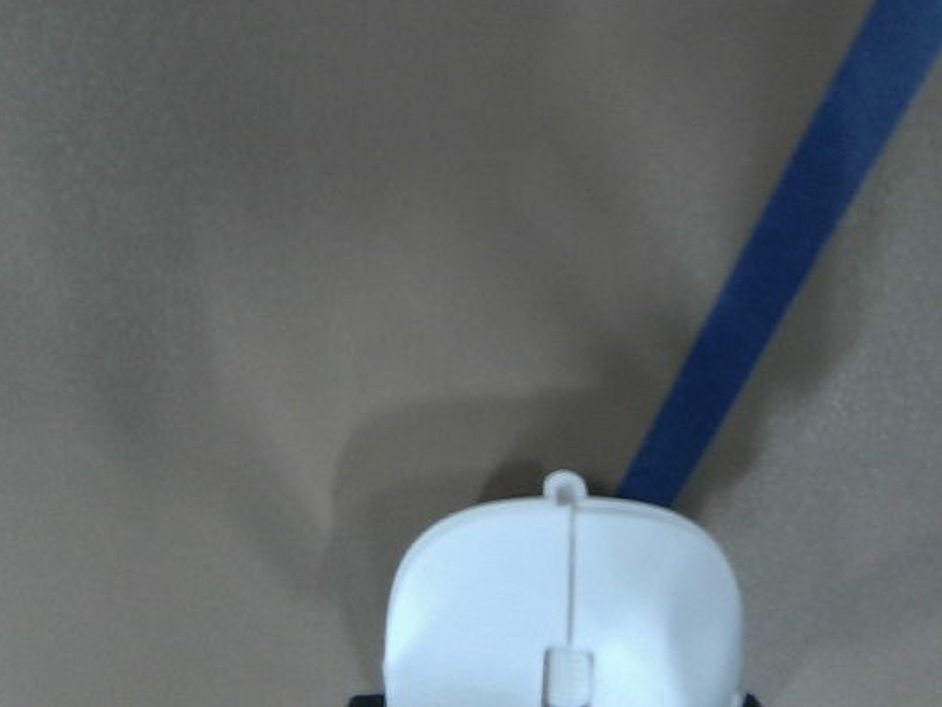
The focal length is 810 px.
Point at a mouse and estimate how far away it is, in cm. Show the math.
Location: (562, 597)
Opposite edges: (393, 588), (738, 588)
Size in the image = 738 - 393 = 345 px
Actual size ~ 5.4 cm
Depth = focal length * actual size / size in the image = 810 * 5.4 / 345 = 12.7 cm
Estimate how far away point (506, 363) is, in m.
0.120
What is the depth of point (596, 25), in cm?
9.1
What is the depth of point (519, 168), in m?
0.102
